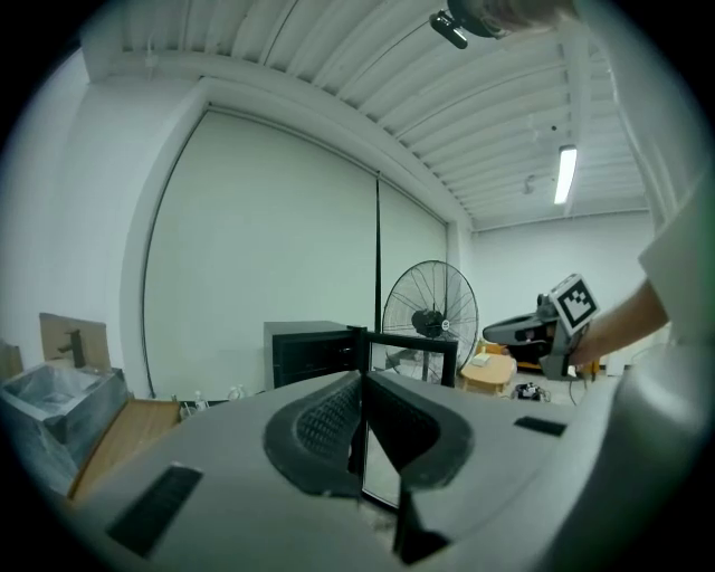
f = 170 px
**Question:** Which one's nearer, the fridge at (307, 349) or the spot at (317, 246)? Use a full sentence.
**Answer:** Depth-wise, of the fridge at (307, 349) and the spot at (317, 246), the nearer is the fridge at (307, 349).

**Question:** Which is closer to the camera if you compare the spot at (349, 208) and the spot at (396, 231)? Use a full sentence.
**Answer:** Between the spot at (349, 208) and the spot at (396, 231), the one that comes first in depth is the spot at (349, 208).

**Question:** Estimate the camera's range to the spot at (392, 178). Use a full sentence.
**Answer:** The distance between the camera and the spot at (392, 178) comes out to 1.77 metres.

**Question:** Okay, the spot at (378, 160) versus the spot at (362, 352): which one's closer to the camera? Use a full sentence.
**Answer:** Looking at the spot at (378, 160) and the spot at (362, 352), what sits nearer the lens is the spot at (362, 352).

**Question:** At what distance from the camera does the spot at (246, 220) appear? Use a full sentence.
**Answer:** Looking through the camera, the spot at (246, 220) is about 0.94 metres away.

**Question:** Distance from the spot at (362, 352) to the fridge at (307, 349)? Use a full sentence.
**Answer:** The fridge at (307, 349) and the spot at (362, 352) are 0.23 metres apart.

